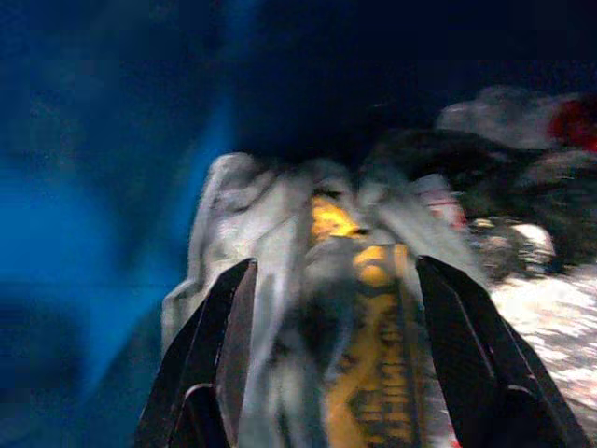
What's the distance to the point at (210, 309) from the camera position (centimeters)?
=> 8.3
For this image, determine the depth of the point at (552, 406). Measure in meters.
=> 0.064
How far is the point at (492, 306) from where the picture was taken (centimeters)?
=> 8.3
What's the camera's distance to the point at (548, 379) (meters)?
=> 0.068
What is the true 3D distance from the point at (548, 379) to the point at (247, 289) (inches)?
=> 2.7
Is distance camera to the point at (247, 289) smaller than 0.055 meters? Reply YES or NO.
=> NO.
